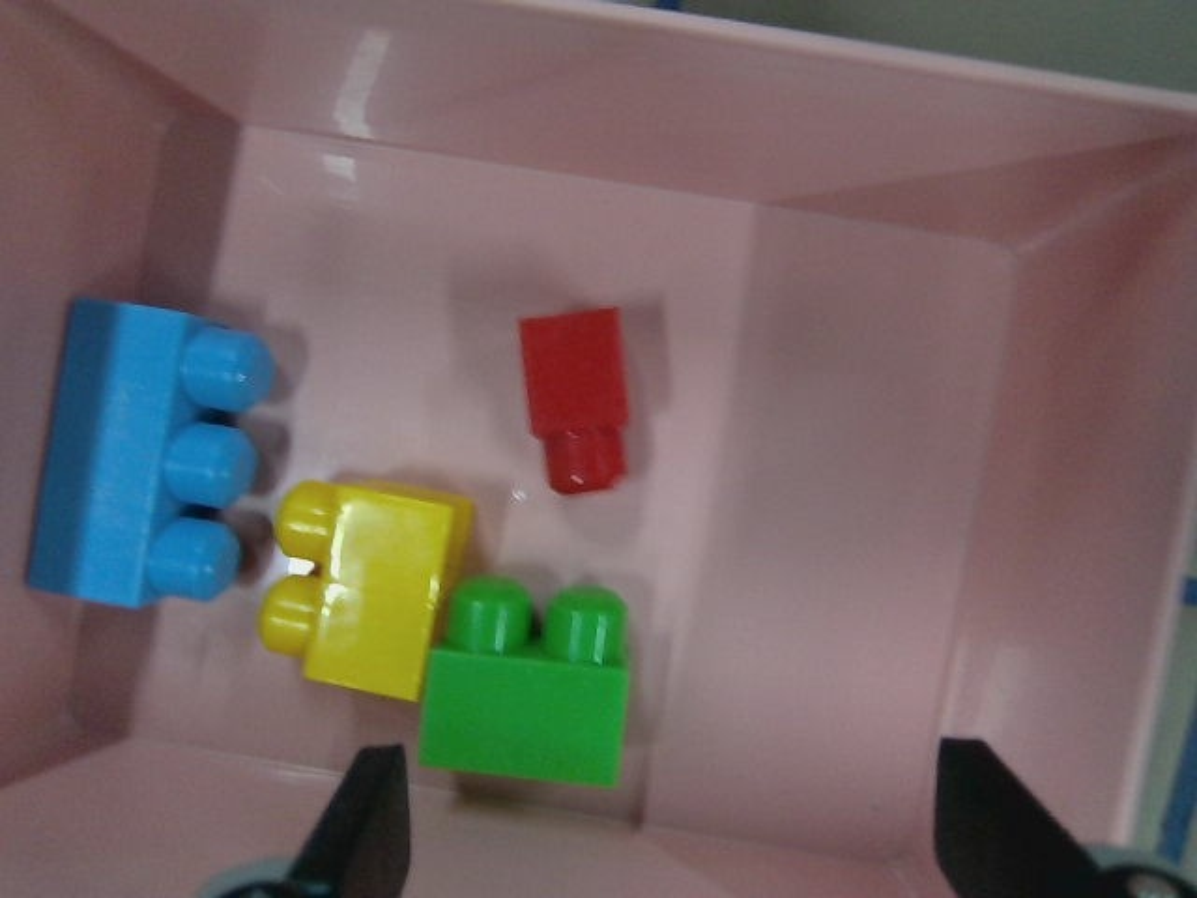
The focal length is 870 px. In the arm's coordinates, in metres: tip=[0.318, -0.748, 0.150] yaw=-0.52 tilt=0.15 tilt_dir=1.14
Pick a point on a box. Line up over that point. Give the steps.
Box: at (655, 85)
Spot straight below the gripper: (647, 638)
Offset right in the picture ≈ 0.003 m
Offset up in the picture ≈ 0.153 m
Picture right, in the arm's axes = (cos(yaw), sin(yaw)) = (cos(-0.52), sin(-0.52)) = (0.868, -0.497)
Picture up, in the arm's axes = (-sin(yaw), cos(yaw)) = (0.497, 0.868)
Move = offset right × picture right + offset up × picture up = 0.003 × (0.868, -0.497) + 0.153 × (0.497, 0.868) = (0.079, 0.131) m
Target = tip + move = (0.318, -0.748) + (0.079, 0.131) = (0.397, -0.617) m
Length of the move = √(0.079² + 0.131²) = 0.153 m
Lined up already (within 0.02 m)? 0.153 ≥ 0.02, so no
